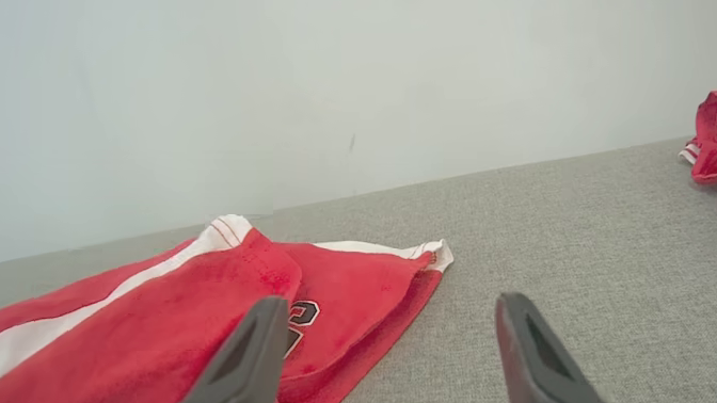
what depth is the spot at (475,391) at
Somewhere near 201 mm.
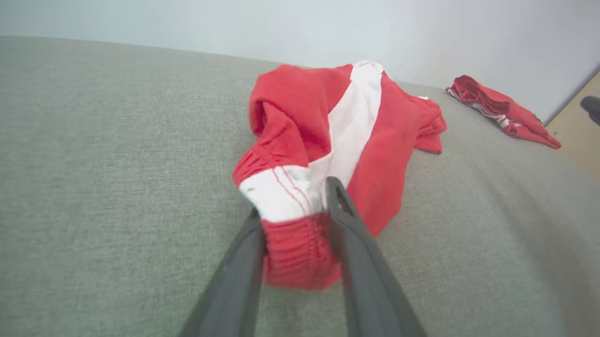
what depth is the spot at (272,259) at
Somewhere near 89 mm.
